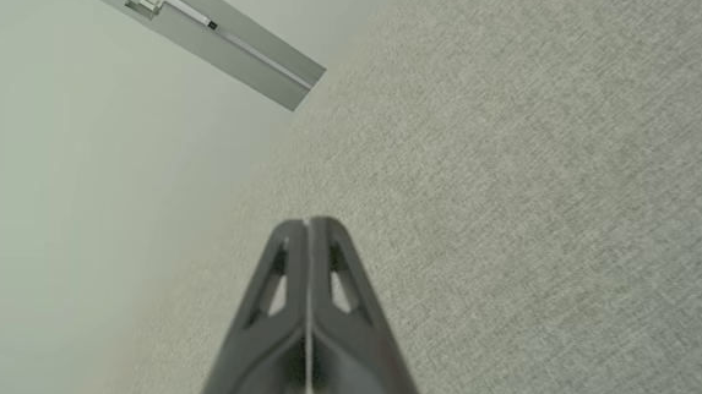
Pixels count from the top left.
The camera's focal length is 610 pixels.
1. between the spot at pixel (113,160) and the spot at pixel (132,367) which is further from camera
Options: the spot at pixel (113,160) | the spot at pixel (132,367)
the spot at pixel (113,160)
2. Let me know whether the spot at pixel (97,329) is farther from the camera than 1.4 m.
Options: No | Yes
No
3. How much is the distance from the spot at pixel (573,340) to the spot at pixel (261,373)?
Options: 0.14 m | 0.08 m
0.14 m
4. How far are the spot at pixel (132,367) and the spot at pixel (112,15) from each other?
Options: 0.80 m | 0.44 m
0.44 m
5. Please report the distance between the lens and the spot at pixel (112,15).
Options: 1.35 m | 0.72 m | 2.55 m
0.72 m
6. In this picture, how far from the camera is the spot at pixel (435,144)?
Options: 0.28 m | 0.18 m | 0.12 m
0.28 m
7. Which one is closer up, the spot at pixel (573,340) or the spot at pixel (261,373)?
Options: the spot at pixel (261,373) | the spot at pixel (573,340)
the spot at pixel (261,373)
